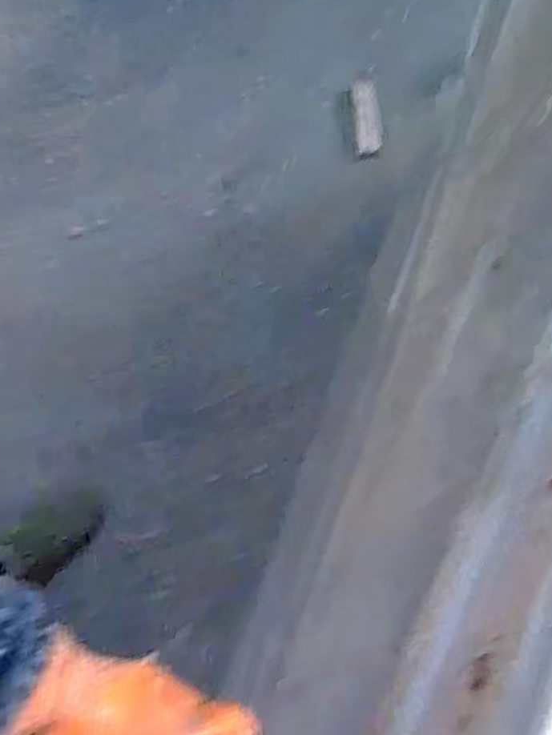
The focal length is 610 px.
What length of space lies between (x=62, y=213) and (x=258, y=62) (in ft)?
1.631

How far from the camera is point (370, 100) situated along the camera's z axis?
1.152 meters

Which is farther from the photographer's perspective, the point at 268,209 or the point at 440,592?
the point at 268,209

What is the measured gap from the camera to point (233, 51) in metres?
1.156

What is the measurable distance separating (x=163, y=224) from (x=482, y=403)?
29.47 inches

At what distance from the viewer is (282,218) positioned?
3.759 ft

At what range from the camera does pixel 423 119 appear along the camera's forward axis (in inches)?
43.91

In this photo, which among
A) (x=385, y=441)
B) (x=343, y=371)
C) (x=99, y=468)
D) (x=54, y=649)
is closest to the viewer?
(x=54, y=649)

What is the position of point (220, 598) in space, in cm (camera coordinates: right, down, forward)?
(-8.1, 33.8, 97.8)

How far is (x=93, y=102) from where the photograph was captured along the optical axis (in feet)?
3.742

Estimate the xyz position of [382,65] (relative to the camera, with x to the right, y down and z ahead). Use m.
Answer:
(0.215, -0.608, 1.134)

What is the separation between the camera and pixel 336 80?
1.165 meters

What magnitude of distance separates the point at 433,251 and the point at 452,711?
50.1cm

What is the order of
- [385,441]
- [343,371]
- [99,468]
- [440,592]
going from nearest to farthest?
1. [440,592]
2. [385,441]
3. [343,371]
4. [99,468]

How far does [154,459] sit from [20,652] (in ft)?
2.502

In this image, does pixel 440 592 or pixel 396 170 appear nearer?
pixel 440 592

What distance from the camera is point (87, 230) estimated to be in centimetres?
115.1

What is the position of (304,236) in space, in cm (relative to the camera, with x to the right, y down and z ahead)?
(5.4, -25.3, 113.4)

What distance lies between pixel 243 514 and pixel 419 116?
0.803m

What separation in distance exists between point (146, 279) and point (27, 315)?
8.85 inches

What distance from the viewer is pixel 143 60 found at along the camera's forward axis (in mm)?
1150

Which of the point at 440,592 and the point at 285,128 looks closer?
the point at 440,592

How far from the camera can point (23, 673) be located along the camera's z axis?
1.073 ft
